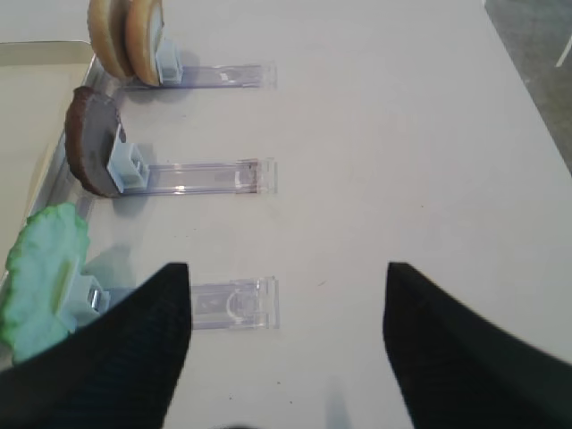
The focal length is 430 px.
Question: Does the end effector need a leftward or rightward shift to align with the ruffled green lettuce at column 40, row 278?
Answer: left

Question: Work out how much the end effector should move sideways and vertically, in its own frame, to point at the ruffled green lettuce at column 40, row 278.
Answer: left by 148 mm and down by 73 mm

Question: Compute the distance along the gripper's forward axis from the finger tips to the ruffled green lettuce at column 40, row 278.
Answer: about 125 mm

